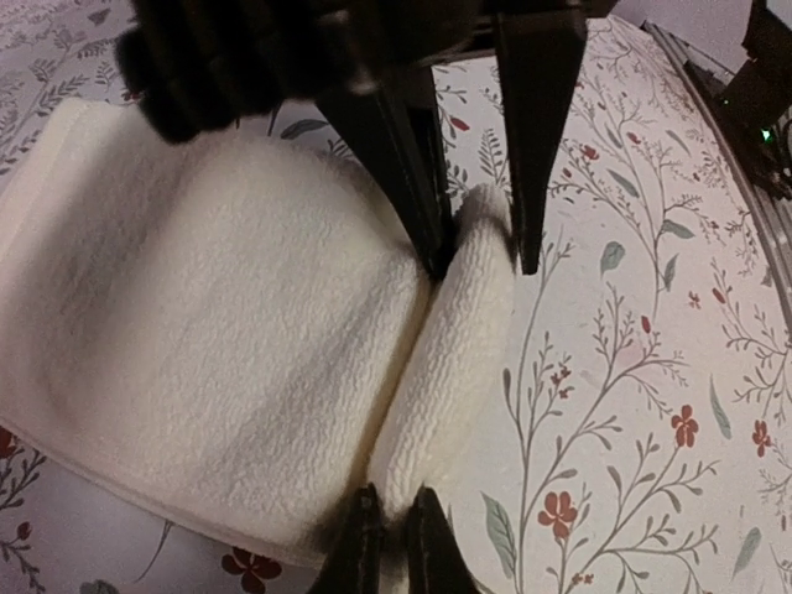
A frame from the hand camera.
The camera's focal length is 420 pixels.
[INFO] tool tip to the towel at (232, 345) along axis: 4cm.
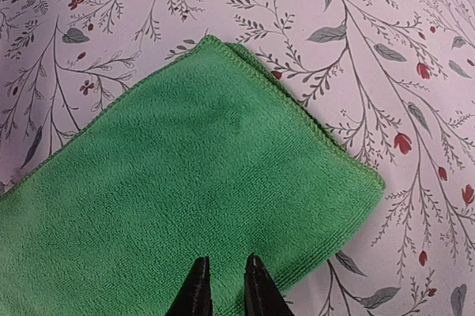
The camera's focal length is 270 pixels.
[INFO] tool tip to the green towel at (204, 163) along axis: 6cm.
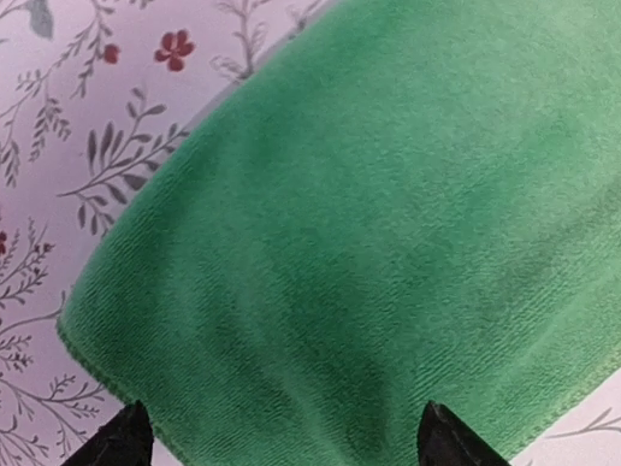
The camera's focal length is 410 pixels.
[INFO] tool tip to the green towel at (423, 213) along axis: 4cm.
